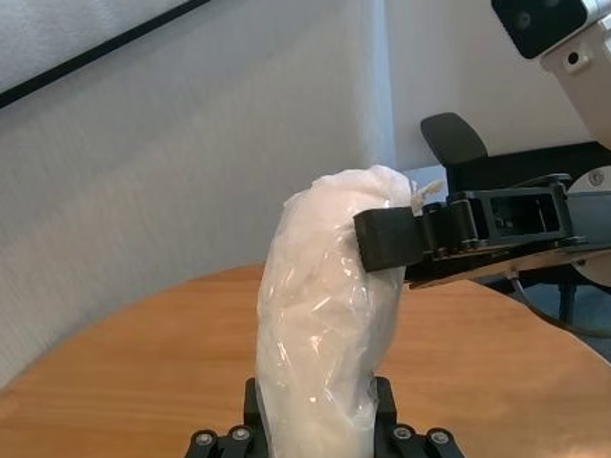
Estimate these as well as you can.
Range to the bench @ (93, 432)?
455 millimeters
Range to point (121, 406)?
473 millimeters
Range to point (129, 297)?
659 millimeters
Range to point (341, 422)?
146 millimeters
Range to point (493, 425)?
387 millimeters
Range to point (436, 245)?
171 millimeters
So which is further, point (366, 380) or point (383, 146)?
point (383, 146)
Can you measure the bench @ (93, 432) to point (341, 422)?
383 millimeters
